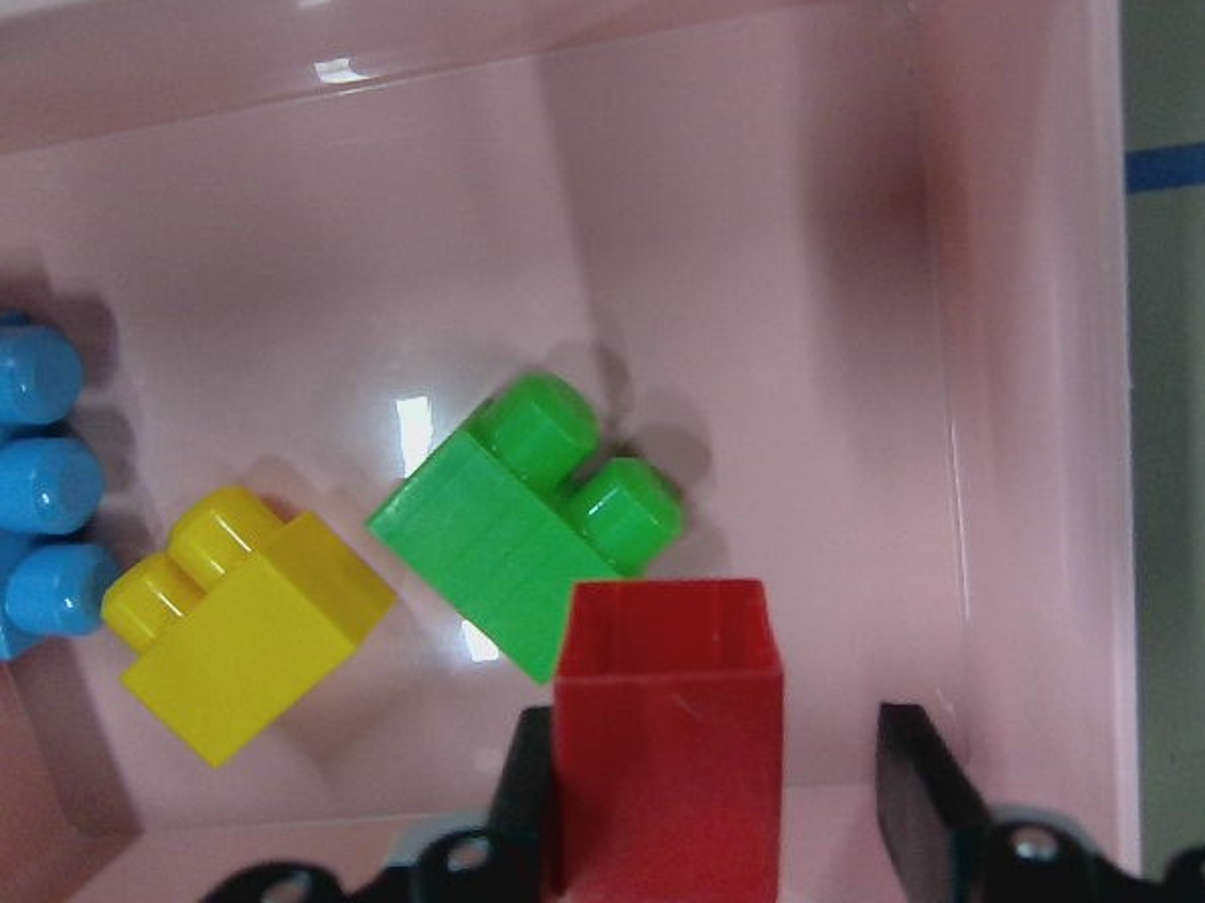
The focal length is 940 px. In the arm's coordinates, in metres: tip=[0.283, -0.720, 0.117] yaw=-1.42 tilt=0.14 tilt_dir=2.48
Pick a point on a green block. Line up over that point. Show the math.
Green block: at (497, 523)
Going straight down, the gripper lands at: (721, 756)
Gap right in the image: about -0.059 m
Gap up in the image: about 0.015 m
Image right, in the arm's axes = (cos(yaw), sin(yaw)) = (cos(-1.42), sin(-1.42)) = (0.150, -0.989)
Image up, in the arm's axes = (-sin(yaw), cos(yaw)) = (0.989, 0.150)
Move = gap right * image right + gap up * image up = -0.059 * (0.150, -0.989) + 0.015 * (0.989, 0.150) = (0.006, 0.061) m
Goal = tip + move = (0.283, -0.720) + (0.006, 0.061) = (0.289, -0.659) m
Distance to move = sqrt(0.006^2 + 0.061^2) = 0.061 m
Lined up to begin with (within 0.02 m)? 0.061 >= 0.02, so no
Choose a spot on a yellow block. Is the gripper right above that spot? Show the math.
Yellow block: at (254, 604)
Going straight down, the gripper lands at: (721, 756)
Gap right in the image: about -0.128 m
Gap up in the image: about -0.009 m (measured parallel to the ground, though from here the point appears above the landing spot)
Image right, in the arm's axes = (cos(yaw), sin(yaw)) = (cos(-1.42), sin(-1.42)) = (0.150, -0.989)
Image up, in the arm's axes = (-sin(yaw), cos(yaw)) = (0.989, 0.150)
Move = gap right * image right + gap up * image up = -0.128 * (0.150, -0.989) + (-0.009) * (0.989, 0.150) = (-0.028, 0.125) m
Goal = tip + move = (0.283, -0.720) + (-0.028, 0.125) = (0.255, -0.595) m
Distance to move = sqrt((-0.028)^2 + 0.125^2) = 0.128 m
Lined up (within 0.02 m)? 0.128 >= 0.02, so no
